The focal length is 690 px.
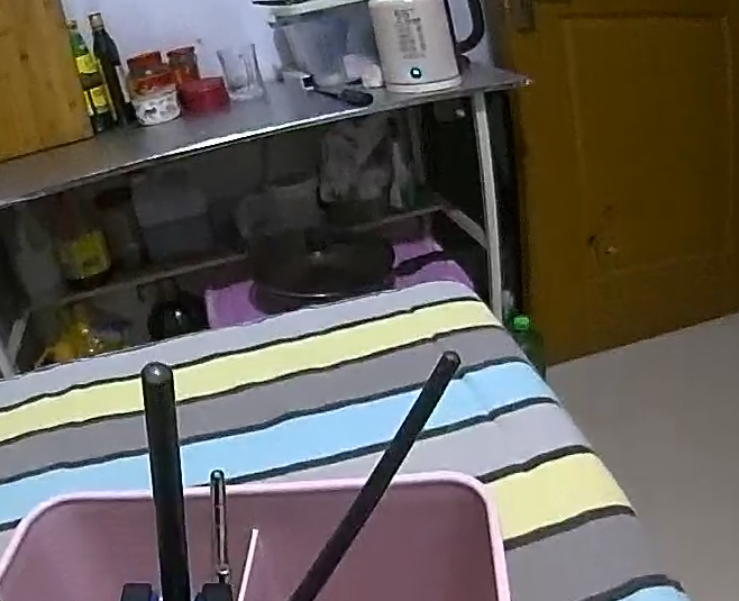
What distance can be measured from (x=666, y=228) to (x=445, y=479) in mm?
1629

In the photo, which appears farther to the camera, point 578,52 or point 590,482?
point 578,52

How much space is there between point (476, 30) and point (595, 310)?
0.750m

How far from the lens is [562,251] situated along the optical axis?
154.8 centimetres

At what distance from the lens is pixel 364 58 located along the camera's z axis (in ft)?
4.477

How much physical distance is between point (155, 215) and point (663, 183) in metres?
1.199

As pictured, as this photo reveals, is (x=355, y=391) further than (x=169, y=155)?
No

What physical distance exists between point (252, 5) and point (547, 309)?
0.958 meters

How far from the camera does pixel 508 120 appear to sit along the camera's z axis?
1445 millimetres

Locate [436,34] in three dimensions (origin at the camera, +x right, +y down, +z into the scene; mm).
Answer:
(142, -473, 1175)

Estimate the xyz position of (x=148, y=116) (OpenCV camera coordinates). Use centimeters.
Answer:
(-43.4, -39.4, 135.6)

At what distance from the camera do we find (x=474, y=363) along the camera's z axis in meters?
0.491

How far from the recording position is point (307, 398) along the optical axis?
1.570ft

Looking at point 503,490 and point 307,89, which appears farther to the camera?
point 307,89

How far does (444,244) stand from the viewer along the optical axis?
5.141 ft

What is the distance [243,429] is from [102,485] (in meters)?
0.101

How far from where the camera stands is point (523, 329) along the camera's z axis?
1456mm

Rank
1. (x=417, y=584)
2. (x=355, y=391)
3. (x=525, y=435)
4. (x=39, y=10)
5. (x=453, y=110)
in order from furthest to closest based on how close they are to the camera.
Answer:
1. (x=453, y=110)
2. (x=39, y=10)
3. (x=355, y=391)
4. (x=525, y=435)
5. (x=417, y=584)

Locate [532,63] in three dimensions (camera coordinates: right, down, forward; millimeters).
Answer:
(356, -487, 1344)

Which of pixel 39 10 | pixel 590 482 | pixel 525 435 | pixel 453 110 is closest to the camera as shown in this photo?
pixel 590 482

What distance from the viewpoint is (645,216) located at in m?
1.591

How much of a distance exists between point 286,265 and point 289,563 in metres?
1.205

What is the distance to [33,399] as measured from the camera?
0.518 meters
